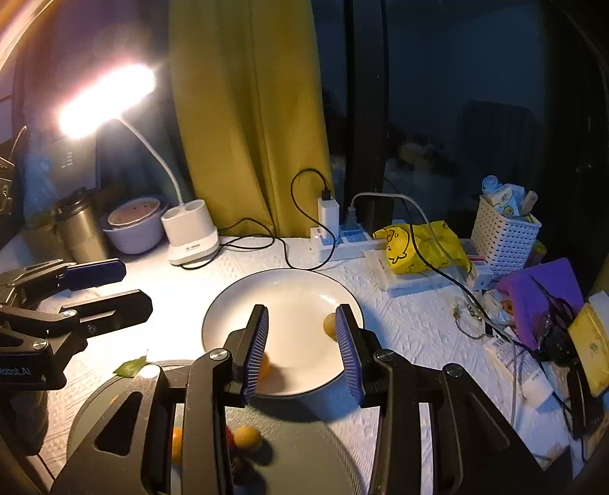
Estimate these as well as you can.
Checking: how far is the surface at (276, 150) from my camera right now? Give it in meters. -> approximately 0.349 meters
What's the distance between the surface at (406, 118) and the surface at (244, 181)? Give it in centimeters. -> approximately 32.7 centimeters
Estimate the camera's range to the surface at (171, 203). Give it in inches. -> approximately 16.0 inches
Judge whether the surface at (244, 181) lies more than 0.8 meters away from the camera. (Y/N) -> N
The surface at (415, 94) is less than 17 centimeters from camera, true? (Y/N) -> N
